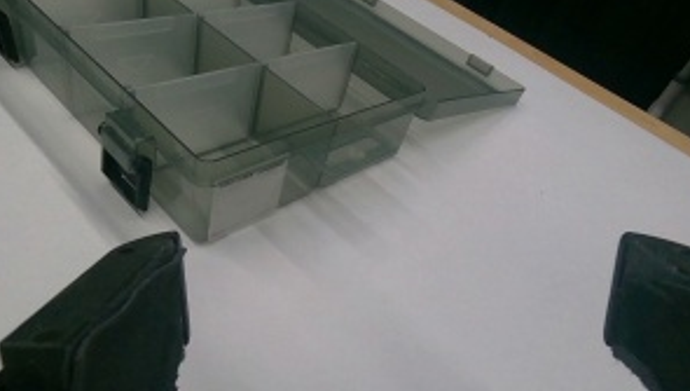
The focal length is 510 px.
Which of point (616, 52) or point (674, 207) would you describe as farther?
point (616, 52)

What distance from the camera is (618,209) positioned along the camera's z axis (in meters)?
0.295

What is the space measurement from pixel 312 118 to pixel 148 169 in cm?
6.9

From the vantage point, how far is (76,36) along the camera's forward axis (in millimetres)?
213

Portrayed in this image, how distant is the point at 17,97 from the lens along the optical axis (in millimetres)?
233

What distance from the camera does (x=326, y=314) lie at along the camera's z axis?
18.6 cm

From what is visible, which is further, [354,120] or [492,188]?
[492,188]

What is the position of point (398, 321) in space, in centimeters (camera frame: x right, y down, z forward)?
(2.1, 4.8, 19.2)

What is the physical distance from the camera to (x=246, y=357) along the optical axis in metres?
0.165

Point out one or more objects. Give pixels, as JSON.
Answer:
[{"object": "smoky clear plastic compartment box", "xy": [211, 94]}]

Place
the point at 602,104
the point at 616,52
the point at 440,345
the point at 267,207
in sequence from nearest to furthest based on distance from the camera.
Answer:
the point at 440,345 < the point at 267,207 < the point at 602,104 < the point at 616,52

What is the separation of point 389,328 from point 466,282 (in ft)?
0.159

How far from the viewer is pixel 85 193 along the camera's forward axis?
0.201 metres

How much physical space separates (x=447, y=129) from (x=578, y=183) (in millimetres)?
85

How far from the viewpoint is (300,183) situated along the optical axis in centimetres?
22.0

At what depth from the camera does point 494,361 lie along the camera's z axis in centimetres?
18.9

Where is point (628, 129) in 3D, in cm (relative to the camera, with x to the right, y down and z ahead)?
(21.5, -4.9, 38.3)

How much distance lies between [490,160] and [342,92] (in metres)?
0.095
